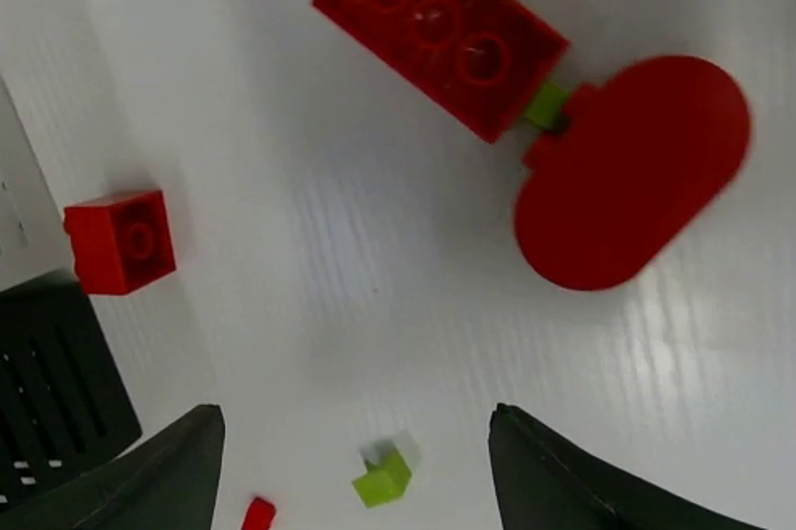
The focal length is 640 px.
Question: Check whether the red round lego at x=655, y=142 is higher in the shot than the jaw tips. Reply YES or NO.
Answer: YES

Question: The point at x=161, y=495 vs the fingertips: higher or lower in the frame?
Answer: lower

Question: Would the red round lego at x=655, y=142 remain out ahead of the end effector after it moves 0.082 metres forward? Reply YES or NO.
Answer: NO

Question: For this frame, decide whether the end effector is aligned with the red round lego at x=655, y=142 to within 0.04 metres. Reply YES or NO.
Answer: NO

